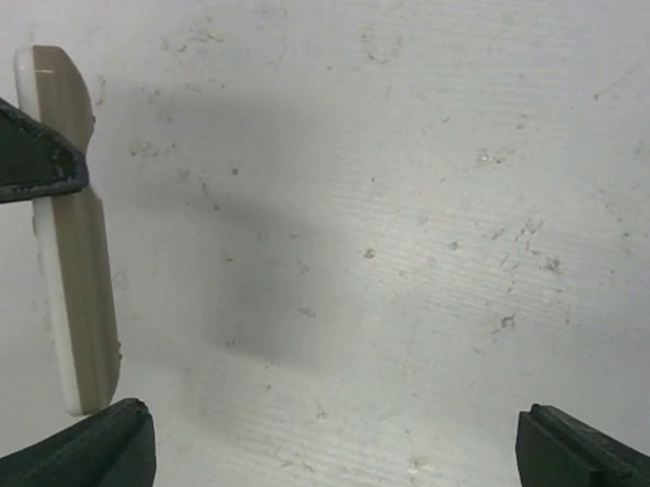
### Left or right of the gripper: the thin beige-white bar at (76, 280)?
left

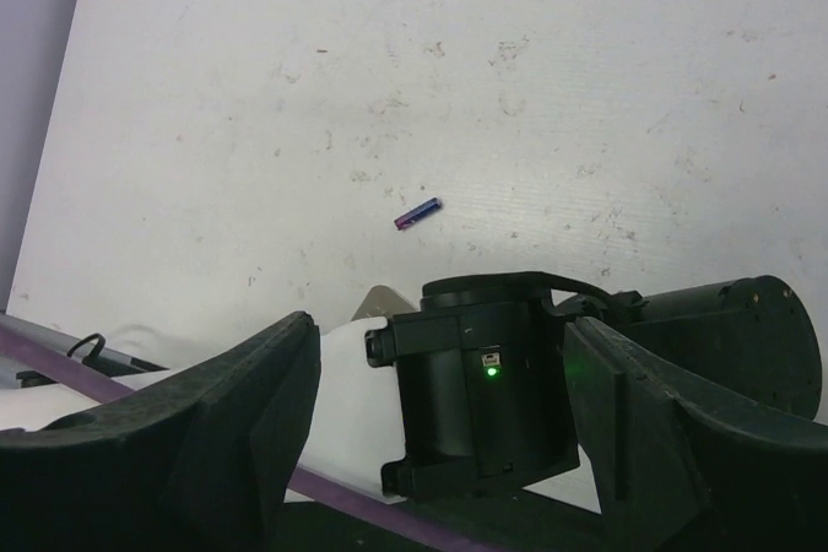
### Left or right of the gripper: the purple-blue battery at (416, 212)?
left

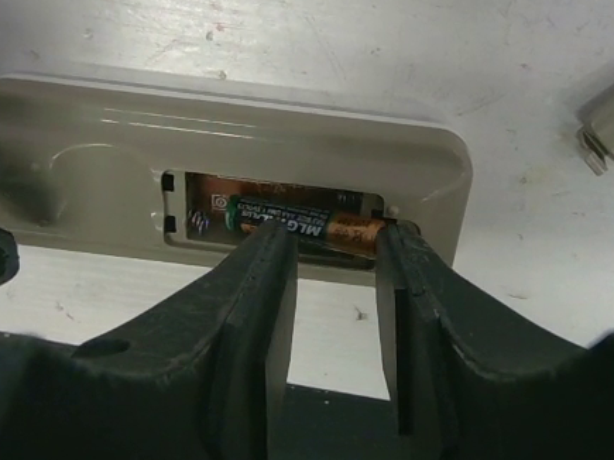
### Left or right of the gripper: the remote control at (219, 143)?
left

